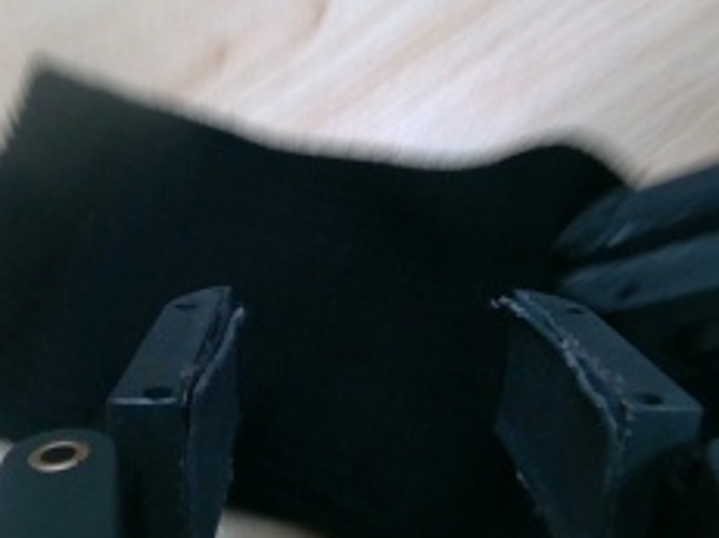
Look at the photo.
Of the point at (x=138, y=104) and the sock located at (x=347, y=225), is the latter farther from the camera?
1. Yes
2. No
2
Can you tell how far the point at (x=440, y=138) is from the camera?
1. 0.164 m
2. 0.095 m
1
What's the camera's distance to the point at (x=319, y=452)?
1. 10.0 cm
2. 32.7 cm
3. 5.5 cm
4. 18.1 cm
1
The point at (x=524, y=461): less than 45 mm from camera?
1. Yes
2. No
2
